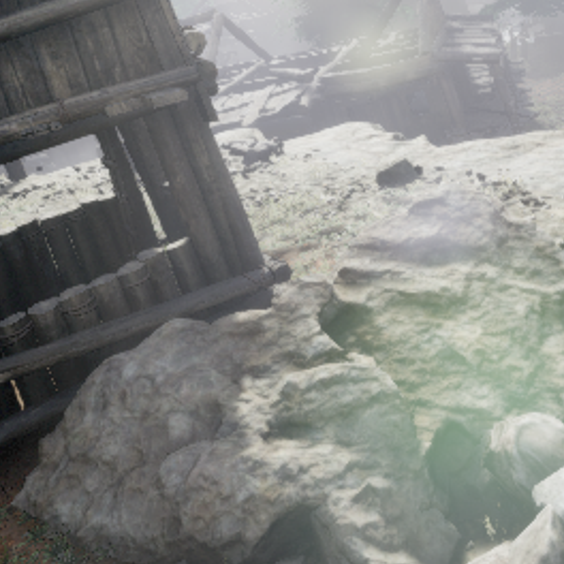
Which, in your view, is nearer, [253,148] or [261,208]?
[261,208]

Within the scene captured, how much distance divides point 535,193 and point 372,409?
572 centimetres

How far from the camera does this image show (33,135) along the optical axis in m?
6.70

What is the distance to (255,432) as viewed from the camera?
5.47 metres

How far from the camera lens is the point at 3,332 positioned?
24.0 feet

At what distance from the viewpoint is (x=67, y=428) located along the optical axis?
6716mm

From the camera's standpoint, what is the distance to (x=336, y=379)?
17.7 ft

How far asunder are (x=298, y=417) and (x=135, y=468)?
1.37 metres

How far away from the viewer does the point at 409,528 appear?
4.75m

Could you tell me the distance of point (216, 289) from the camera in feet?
26.0

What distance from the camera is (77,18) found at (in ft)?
22.3

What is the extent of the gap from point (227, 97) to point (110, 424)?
2175cm

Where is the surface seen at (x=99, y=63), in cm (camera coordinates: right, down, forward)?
(-181, -224, 698)

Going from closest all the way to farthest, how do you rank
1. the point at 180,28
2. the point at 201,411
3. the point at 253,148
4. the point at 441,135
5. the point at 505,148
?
the point at 201,411 < the point at 180,28 < the point at 505,148 < the point at 253,148 < the point at 441,135

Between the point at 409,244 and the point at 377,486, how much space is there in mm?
2140

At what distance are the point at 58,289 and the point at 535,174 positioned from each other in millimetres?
7281

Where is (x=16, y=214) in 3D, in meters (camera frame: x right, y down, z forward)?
(-5.63, -1.66, 16.14)

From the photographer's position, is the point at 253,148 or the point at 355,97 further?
the point at 355,97

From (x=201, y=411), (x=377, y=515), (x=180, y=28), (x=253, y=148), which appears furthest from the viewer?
(x=253, y=148)

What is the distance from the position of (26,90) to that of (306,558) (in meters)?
4.78

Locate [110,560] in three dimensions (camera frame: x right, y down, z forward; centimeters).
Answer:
(-115, 189, 582)

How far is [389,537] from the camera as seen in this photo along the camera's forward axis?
470cm

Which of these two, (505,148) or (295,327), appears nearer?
(295,327)
